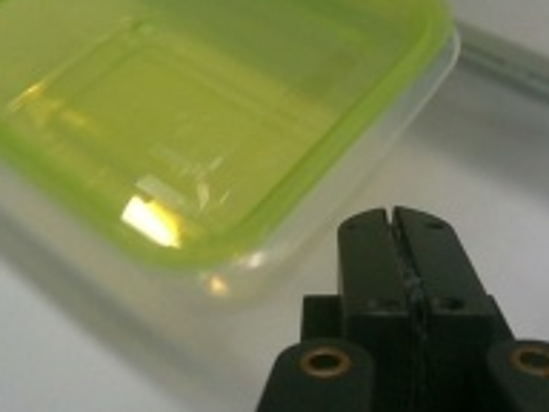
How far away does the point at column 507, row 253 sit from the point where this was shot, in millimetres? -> 175 millimetres.
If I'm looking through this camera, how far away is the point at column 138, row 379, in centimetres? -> 17.0 centimetres.
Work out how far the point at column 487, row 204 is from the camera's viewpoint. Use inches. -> 7.3 inches.
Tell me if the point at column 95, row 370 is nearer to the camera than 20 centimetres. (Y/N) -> Y.
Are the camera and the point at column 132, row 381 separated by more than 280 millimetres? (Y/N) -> N.
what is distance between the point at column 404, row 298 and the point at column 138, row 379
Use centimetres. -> 10.8 centimetres.
